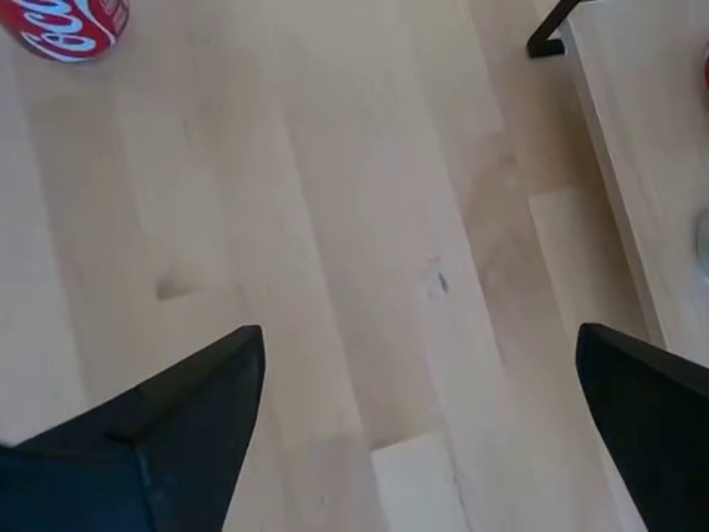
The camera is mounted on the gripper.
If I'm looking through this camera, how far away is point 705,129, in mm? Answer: 280
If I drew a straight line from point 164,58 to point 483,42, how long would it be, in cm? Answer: 20.5
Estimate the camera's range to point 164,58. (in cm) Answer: 29.2
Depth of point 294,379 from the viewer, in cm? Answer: 27.8
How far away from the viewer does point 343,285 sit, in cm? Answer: 28.8
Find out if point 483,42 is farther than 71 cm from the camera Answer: no
